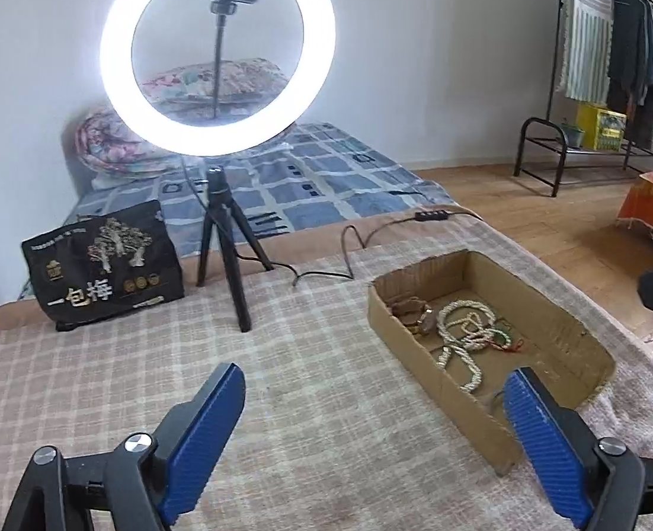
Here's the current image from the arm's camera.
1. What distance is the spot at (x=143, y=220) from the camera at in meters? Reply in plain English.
Estimated at 0.45 metres.
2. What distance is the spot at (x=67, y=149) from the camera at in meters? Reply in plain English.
Estimated at 0.90 metres.
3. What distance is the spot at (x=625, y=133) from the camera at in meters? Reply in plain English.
Estimated at 1.73 metres.
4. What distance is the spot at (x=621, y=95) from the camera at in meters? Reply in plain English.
Estimated at 1.61 metres.
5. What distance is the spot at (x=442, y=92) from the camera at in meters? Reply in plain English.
Estimated at 1.73 metres.
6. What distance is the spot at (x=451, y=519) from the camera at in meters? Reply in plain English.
Estimated at 0.24 metres.
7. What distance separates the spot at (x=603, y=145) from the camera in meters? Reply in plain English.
The spot at (x=603, y=145) sits about 1.67 metres away.
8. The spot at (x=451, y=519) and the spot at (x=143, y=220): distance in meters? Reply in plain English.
Roughly 0.49 metres.
